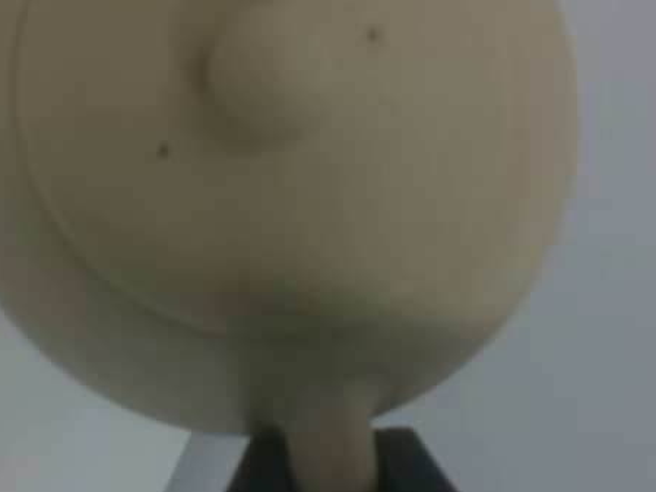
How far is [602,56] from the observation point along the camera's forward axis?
0.34 meters

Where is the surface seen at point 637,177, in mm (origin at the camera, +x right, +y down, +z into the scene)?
(116, -26, 340)

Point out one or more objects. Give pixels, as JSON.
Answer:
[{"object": "teapot", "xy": [262, 143]}]

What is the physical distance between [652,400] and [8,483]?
9.10 inches

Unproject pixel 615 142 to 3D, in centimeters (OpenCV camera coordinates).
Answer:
(10.9, -3.9, 34.3)

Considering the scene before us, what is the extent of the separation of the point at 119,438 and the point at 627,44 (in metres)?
0.24

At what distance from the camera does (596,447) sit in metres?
0.35

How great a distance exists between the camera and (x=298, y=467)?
0.10m

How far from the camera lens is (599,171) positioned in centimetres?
34.7

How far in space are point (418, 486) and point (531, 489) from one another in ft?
0.94

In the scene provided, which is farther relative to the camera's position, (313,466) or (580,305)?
(580,305)

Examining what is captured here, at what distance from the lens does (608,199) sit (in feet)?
1.13

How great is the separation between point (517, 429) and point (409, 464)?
279 mm

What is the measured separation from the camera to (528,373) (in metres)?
0.37

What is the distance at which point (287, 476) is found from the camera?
0.10m

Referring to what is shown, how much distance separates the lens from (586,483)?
352 millimetres

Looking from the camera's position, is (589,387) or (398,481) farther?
(589,387)
